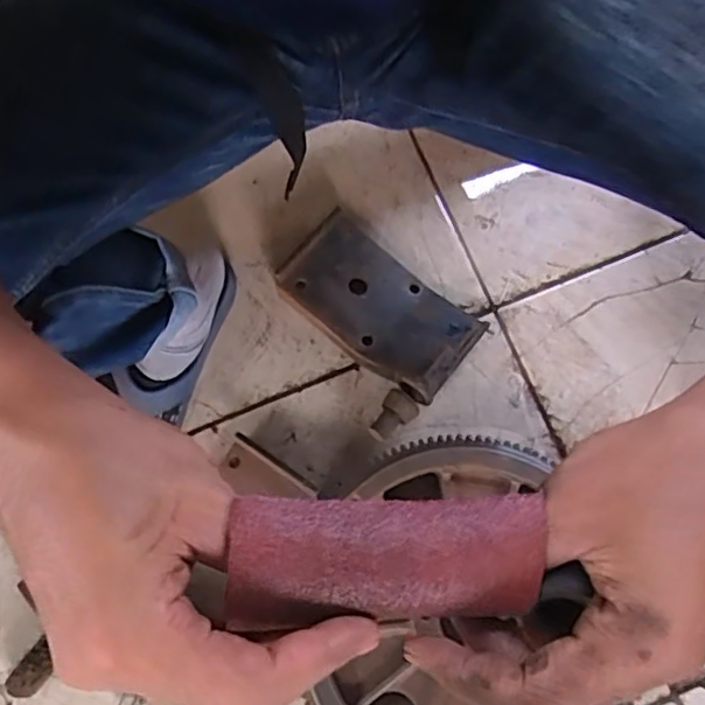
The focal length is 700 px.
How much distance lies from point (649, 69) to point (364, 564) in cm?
29.1

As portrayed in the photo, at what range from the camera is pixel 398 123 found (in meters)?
0.516

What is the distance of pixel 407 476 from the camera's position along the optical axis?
659 millimetres

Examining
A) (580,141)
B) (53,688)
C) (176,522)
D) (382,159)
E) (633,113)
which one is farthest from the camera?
(382,159)

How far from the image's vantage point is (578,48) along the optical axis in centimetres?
38.4

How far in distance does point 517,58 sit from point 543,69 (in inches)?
0.79

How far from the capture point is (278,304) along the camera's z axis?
74.0 cm

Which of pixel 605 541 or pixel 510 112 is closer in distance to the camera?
pixel 605 541

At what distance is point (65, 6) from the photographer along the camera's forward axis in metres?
0.397

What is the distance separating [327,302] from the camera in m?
0.713

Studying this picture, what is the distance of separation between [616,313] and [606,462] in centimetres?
53.9

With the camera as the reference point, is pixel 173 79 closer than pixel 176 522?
No

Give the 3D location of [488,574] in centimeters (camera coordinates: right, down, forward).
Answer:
(4.3, 7.0, 22.0)

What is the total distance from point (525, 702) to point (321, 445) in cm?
50.9

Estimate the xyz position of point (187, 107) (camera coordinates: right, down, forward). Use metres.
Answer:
(-0.103, -0.152, 0.434)

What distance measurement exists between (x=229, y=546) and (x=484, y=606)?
8.4 centimetres

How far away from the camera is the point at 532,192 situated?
0.756 metres

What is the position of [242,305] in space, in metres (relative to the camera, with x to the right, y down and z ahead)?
(-0.117, -0.050, 0.740)

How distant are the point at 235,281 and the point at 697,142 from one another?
477 mm

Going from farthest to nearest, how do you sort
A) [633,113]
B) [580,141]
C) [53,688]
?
[53,688] > [580,141] > [633,113]

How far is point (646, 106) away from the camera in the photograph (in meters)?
0.363

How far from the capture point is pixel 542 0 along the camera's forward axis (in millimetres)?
395

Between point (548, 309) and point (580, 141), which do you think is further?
point (548, 309)
